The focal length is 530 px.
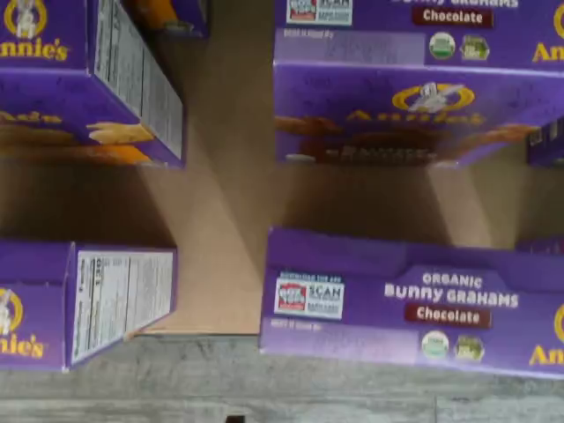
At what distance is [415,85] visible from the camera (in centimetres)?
21.7

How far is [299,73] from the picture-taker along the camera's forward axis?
0.688 feet

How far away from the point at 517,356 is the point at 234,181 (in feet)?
0.817

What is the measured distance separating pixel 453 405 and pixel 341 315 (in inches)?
12.40

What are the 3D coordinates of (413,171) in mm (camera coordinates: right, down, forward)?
(93, -37, 398)

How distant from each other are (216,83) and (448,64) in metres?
0.232

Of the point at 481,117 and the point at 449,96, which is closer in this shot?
the point at 449,96

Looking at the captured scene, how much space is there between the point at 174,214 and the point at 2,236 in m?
0.125

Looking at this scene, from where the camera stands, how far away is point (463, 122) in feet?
0.868

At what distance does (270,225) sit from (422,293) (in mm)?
214

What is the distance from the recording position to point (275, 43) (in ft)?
0.661

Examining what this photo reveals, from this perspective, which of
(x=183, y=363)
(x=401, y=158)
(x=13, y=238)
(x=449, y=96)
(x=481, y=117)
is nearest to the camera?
(x=449, y=96)

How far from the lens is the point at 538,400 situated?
0.456 m

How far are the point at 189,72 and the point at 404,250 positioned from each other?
0.265 meters

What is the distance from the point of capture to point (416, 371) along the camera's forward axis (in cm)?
45.6

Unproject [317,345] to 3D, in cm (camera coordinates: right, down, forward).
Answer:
(1.0, 4.5, 19.1)

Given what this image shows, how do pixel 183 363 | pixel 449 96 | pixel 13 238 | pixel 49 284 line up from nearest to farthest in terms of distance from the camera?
pixel 49 284 < pixel 449 96 < pixel 13 238 < pixel 183 363

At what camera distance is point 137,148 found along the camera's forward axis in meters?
0.322

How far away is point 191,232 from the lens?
39.1 centimetres

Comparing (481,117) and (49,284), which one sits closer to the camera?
(49,284)

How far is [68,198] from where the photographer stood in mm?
390

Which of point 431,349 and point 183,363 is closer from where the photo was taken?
point 431,349

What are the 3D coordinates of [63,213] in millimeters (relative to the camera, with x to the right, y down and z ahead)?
(-164, -5, 389)
